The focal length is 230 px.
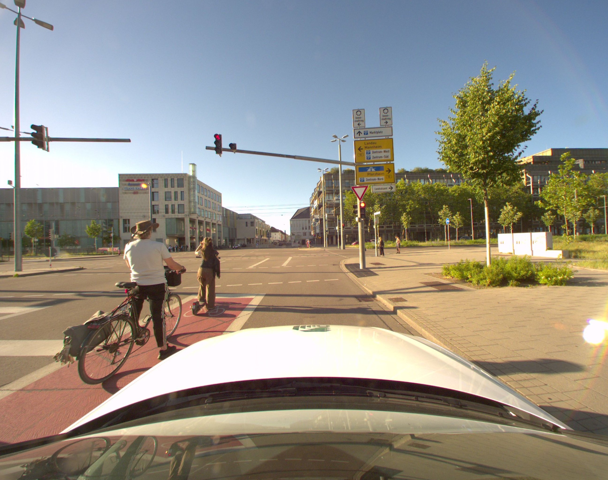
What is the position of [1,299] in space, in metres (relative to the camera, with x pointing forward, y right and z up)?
(6.21, -8.37, -1.63)

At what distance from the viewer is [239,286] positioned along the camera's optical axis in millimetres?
7447

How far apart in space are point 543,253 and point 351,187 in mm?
12333

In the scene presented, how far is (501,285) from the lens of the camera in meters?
6.12

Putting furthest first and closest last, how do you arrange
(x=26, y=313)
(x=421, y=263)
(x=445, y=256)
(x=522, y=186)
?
1. (x=522, y=186)
2. (x=445, y=256)
3. (x=421, y=263)
4. (x=26, y=313)

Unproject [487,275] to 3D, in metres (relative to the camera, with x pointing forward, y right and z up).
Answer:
(6.17, 4.85, -0.99)

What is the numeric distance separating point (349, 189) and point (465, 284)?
652 centimetres

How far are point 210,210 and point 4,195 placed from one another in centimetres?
4839

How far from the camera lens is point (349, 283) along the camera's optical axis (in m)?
7.91

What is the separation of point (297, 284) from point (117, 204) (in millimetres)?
73823

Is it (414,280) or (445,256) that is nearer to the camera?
(414,280)

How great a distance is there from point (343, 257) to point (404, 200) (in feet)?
151

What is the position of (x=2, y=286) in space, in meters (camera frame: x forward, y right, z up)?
(8.15, -10.94, -1.70)

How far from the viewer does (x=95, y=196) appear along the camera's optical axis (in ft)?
197

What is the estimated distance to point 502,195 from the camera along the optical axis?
59.1m

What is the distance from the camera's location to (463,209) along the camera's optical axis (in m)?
57.6

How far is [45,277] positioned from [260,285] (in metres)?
10.8

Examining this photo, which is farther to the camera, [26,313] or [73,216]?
[73,216]

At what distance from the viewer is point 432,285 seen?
21.7 feet

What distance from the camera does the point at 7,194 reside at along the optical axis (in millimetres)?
58385

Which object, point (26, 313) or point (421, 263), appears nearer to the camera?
point (26, 313)

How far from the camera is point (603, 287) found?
5.33 metres

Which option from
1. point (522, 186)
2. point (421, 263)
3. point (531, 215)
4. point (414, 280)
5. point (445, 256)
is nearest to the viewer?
point (414, 280)
